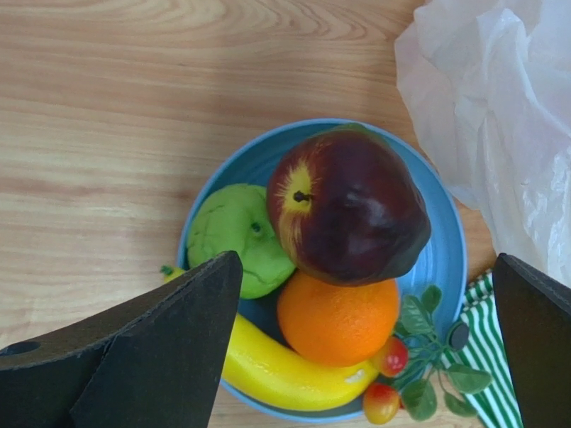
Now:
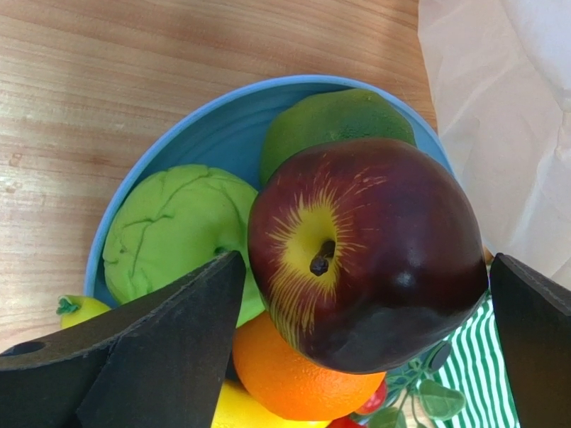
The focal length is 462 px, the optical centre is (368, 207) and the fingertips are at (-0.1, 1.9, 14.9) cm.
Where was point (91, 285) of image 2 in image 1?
[181, 267]
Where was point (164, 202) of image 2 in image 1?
[220, 199]
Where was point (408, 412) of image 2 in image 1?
[435, 381]
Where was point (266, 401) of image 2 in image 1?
[303, 350]
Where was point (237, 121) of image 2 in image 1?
[271, 158]
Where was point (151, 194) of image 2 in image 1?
[214, 198]
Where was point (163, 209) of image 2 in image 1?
[219, 203]
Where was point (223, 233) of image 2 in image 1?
[256, 213]
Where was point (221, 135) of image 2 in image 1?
[261, 169]
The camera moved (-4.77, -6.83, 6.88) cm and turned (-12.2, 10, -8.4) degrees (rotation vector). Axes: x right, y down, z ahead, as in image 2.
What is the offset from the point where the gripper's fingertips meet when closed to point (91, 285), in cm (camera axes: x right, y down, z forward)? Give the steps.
Same point in image 1: (181, 267)
Lens distortion: small
With the camera's turn undone = (181, 267) rotated by (12.2, -10, 8.4) degrees = (78, 132)
Shift in y = 132 - 285 = -153 px
Pixels from centre = 132 - 207 = -75 px
Depth = (focal length * move down - pixels from centre * move ahead) / shift = (462 * (-6.83) - (-75) * 6.88) / (-153) = (-3155.46 - (-516)) / (-153) = -2639.46 / (-153) = 17.3 cm
Right of the camera ≈ -10.5 cm
Down from the camera ≈ 3.0 cm
Offset = (right, down, depth) - fingertips = (-10.5, 3.0, 17.3) - (-0.1, 1.9, 14.9) = (-10.4, 1.1, 2.4) cm
Would closing now pinch that exact spot? no
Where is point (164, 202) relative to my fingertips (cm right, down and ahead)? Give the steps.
Same point in image 1: (220, 199)
Lens distortion: small
With the camera's turn undone = (220, 199) rotated by (12.2, -10, 8.4) degrees = (129, 64)
Shift in y = 64 - 202 = -138 px
Pixels from centre = 64 - 207 = -143 px
Depth = (focal length * move down - pixels from centre * move ahead) / shift = (462 * (-6.83) - (-143) * 6.88) / (-138) = (-3155.46 - (-983.84)) / (-138) = -2171.62 / (-138) = 15.7 cm
Right of the camera = (x - centre x) * depth / focal length = (164 - 368) * 15.7 / 462 = -6.9 cm
Down from the camera = (y - centre y) * depth / focal length = (202 - 207) * 15.7 / 462 = -0.2 cm
Offset = (right, down, depth) - fingertips = (-6.9, -0.2, 15.7) - (-0.1, 1.9, 14.9) = (-6.8, -2.1, 0.8) cm
Would closing now pinch that exact spot? no
